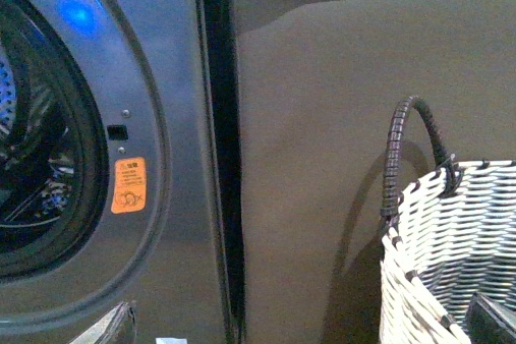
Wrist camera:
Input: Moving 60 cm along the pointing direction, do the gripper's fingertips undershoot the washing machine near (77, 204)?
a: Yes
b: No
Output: b: No
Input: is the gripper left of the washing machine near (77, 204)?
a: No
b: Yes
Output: a: No
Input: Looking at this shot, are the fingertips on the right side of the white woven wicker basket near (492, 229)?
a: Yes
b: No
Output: b: No
